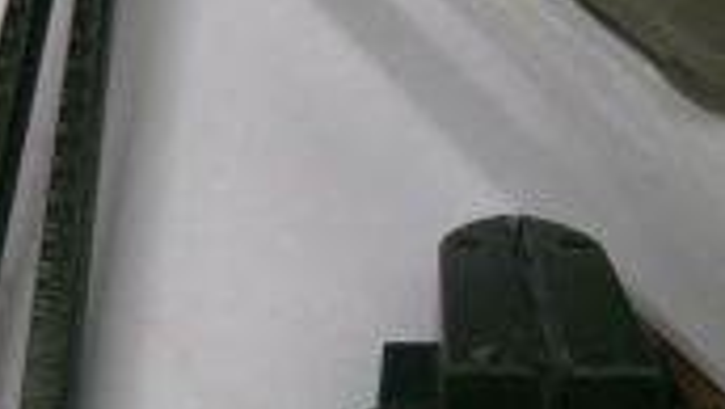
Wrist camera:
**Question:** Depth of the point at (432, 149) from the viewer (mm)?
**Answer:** 126

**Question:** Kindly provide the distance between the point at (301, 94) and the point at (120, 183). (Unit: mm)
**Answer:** 28

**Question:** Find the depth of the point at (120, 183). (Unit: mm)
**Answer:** 129

